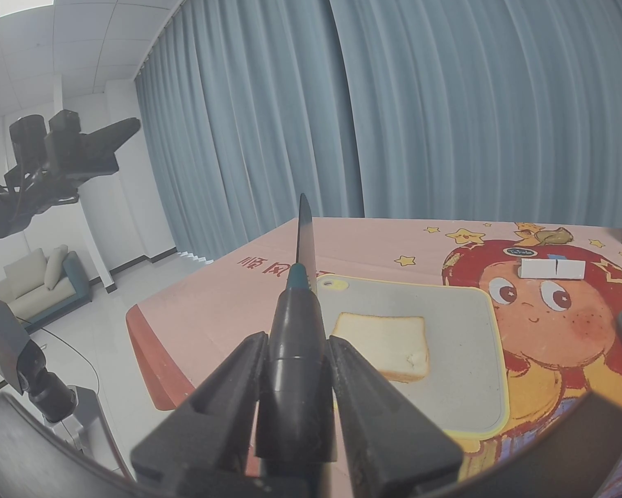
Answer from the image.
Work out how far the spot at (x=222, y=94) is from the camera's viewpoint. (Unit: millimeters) 1279 mm
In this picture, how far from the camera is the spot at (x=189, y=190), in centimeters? 206.4 cm
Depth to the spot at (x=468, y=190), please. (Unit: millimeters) 797 mm
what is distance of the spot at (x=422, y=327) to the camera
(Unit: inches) 8.4 in
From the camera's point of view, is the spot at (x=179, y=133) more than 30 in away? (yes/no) Yes
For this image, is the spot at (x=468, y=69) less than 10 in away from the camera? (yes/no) No
